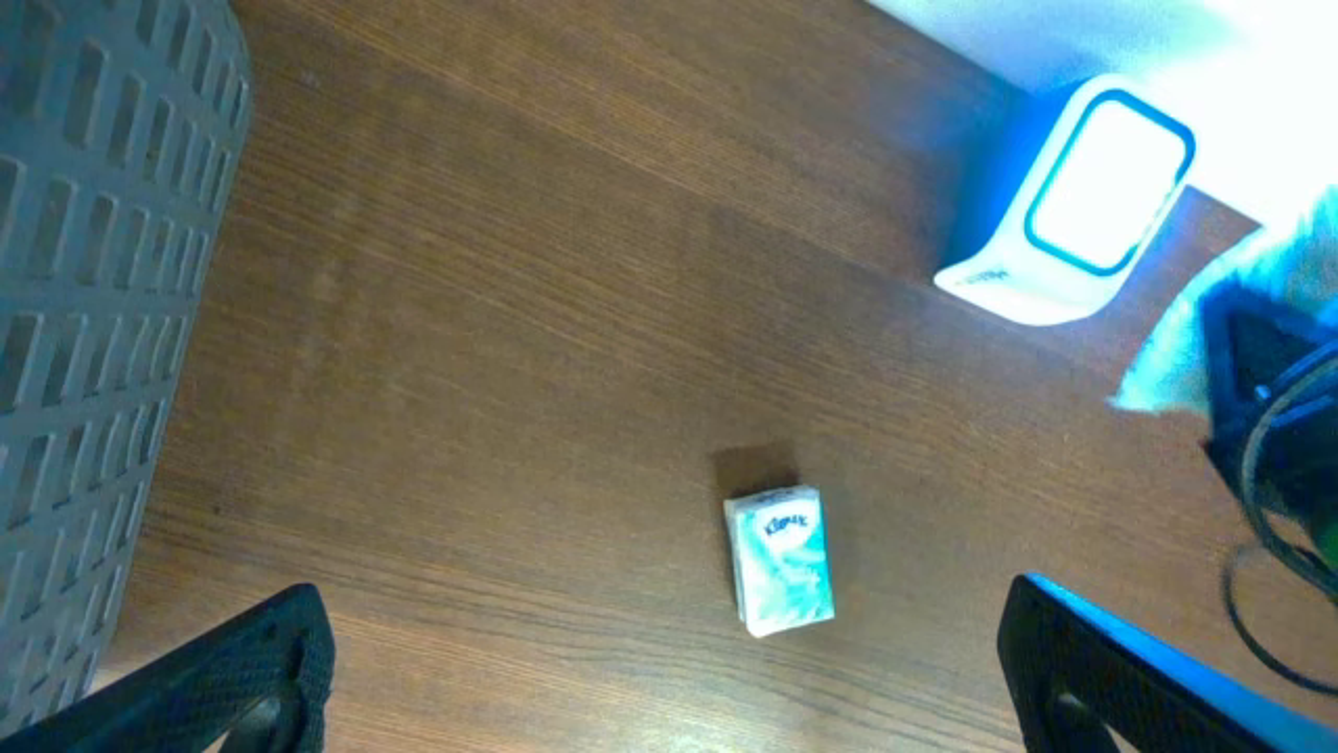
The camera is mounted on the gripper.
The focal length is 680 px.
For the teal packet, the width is 5.3 cm.
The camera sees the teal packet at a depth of 37.9 cm.
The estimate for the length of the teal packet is 7.8 cm.
